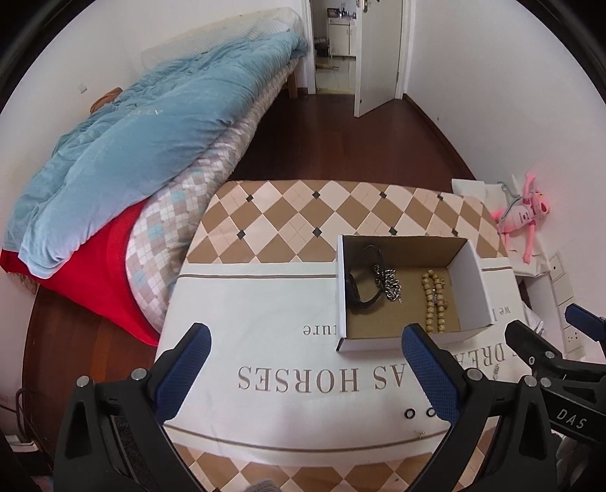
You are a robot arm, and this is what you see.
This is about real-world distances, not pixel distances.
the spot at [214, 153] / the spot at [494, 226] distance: 65 cm.
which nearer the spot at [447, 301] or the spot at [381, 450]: The spot at [381, 450].
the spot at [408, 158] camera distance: 120 cm.
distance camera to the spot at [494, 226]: 35 cm.
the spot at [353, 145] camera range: 128 cm.
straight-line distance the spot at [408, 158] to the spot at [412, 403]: 134 cm.
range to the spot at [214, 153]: 50 cm.
